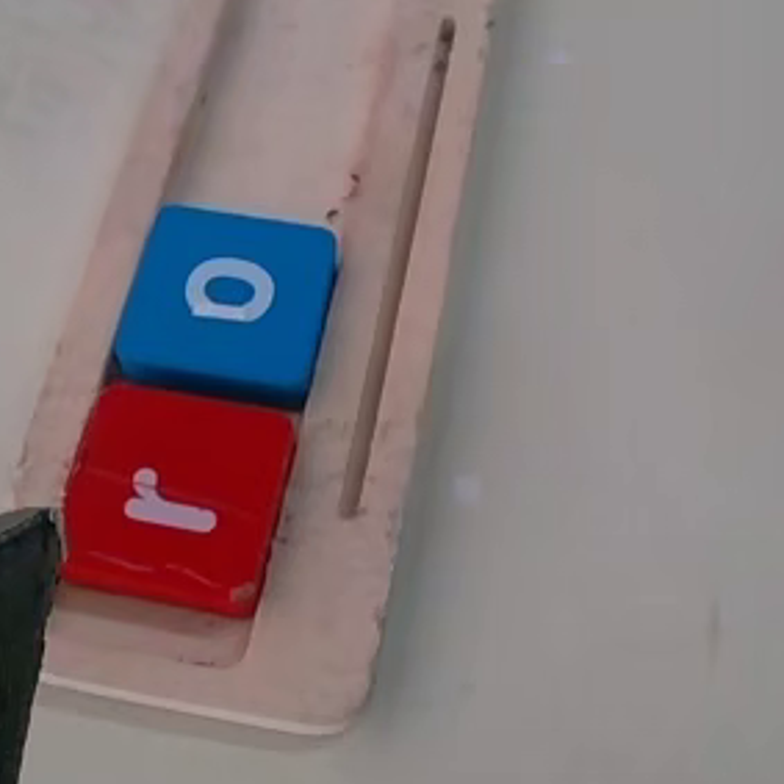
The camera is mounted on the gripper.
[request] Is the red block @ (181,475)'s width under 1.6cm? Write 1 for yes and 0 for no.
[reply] 0
